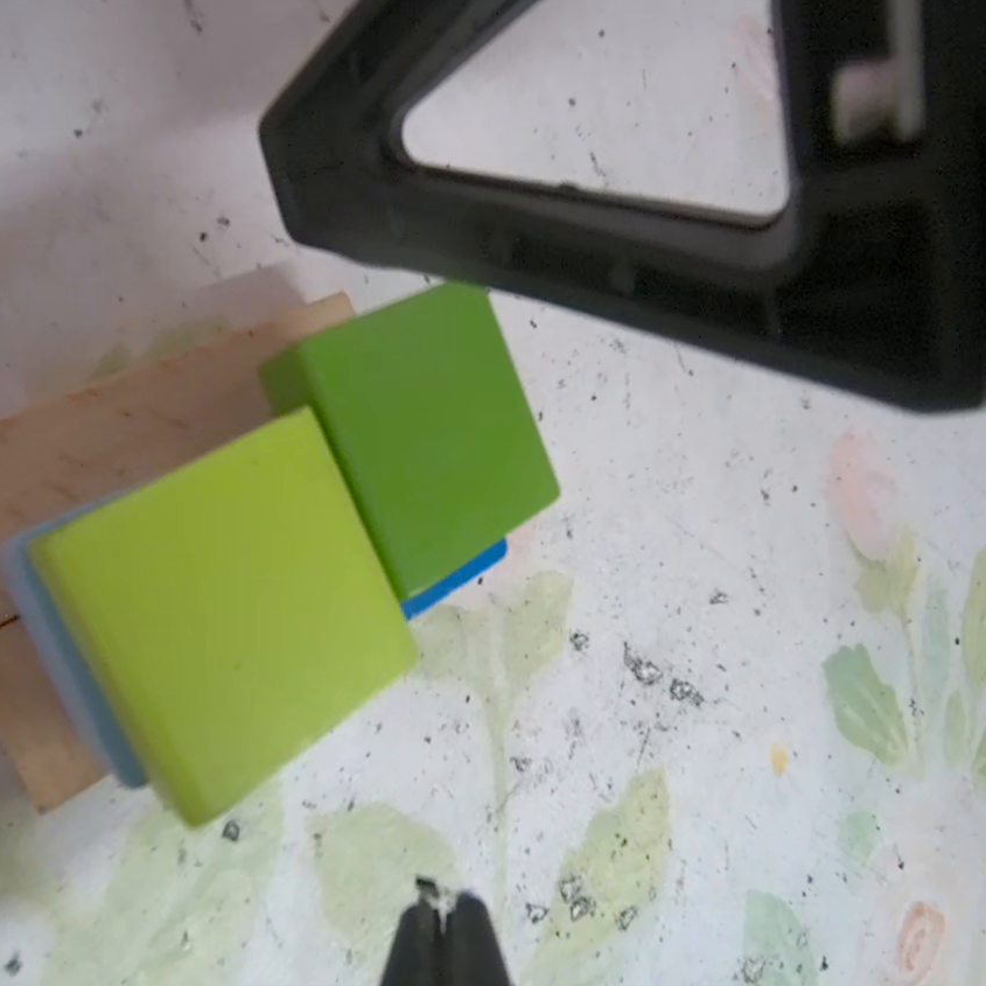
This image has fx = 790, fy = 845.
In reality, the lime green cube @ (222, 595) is 3.0 cm wide.
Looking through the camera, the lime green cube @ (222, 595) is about 8.0 cm away.
